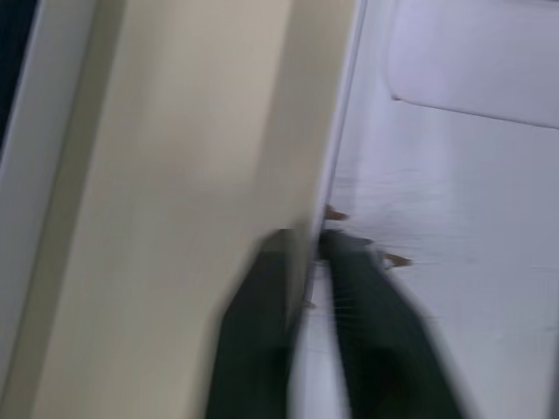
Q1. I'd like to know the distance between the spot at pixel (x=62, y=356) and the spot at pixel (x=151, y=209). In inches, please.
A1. Around 2.5 in.

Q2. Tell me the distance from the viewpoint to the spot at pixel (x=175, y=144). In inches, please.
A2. Its depth is about 4.8 in.

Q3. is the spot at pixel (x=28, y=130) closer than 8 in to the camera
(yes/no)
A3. Yes.

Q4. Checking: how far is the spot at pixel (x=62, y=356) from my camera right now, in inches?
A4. It's roughly 4.8 in from the lens.

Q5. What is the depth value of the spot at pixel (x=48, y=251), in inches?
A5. The spot at pixel (x=48, y=251) sits about 4.8 in away.

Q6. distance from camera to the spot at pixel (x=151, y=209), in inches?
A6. 4.6 in or so.

